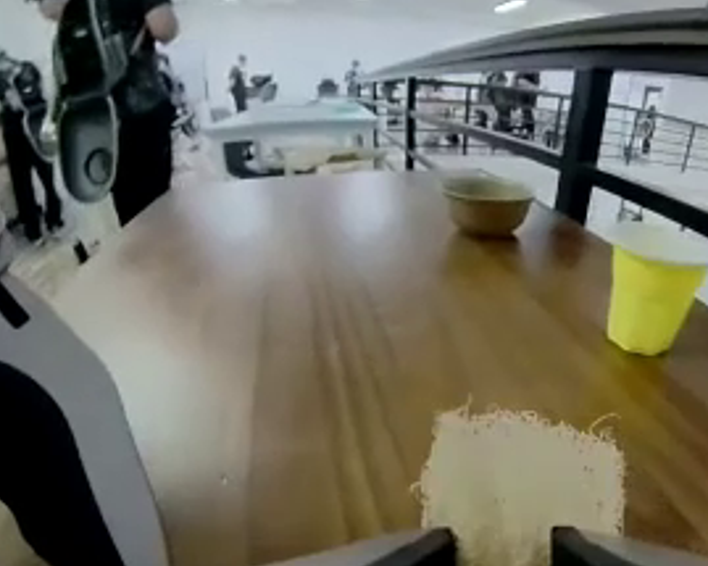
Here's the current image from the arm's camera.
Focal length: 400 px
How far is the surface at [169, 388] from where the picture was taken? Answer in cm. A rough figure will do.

The depth is 26cm.

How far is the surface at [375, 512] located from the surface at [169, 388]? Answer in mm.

I get 162mm.

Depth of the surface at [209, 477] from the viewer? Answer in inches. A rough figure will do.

Around 7in.

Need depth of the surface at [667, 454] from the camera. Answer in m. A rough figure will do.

Estimated at 0.15m.

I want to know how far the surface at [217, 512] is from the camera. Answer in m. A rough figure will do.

Somewhere near 0.17m.

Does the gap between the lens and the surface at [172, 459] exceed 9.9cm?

Yes

